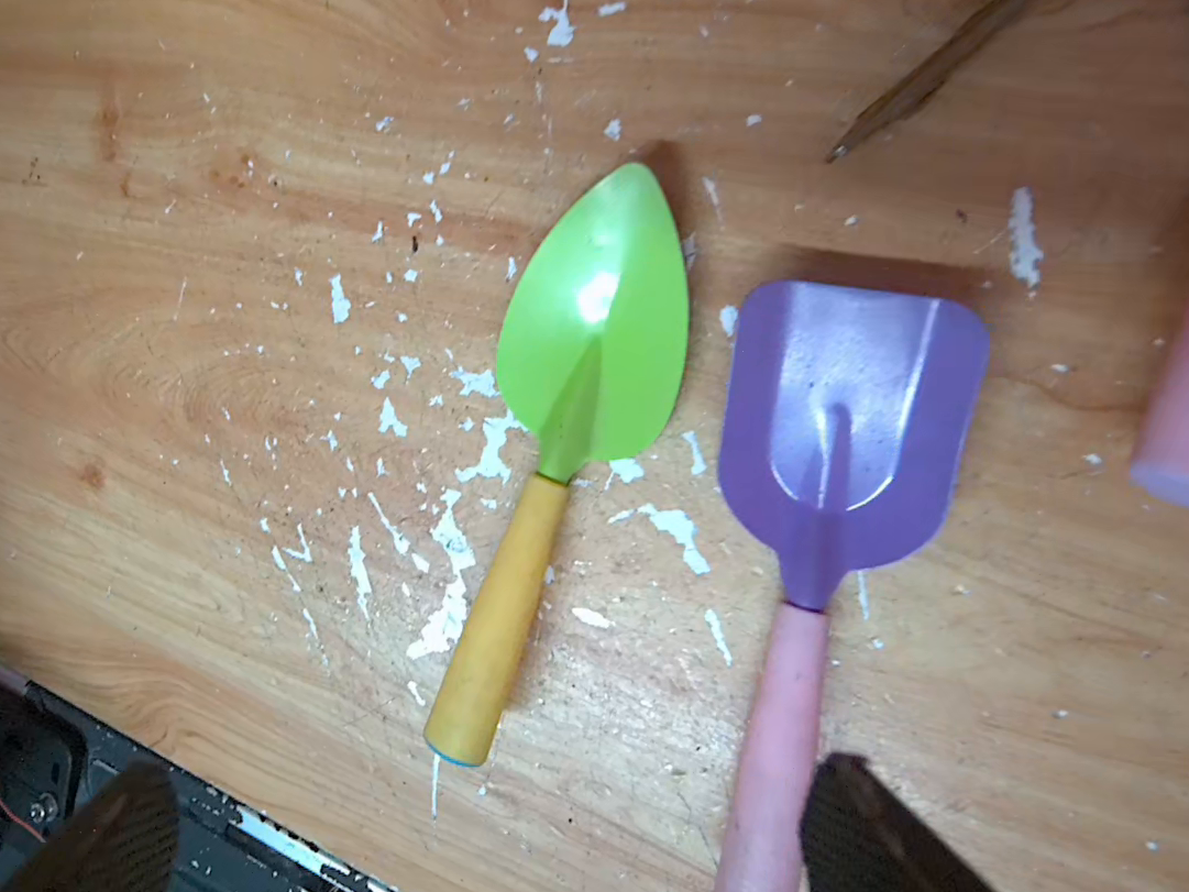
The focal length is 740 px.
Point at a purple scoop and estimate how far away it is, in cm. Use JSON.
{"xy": [856, 382], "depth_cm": 24.1}
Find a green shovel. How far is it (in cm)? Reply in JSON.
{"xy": [598, 314], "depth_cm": 28.0}
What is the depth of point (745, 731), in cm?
26.8
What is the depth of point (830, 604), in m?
0.256
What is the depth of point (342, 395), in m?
0.333
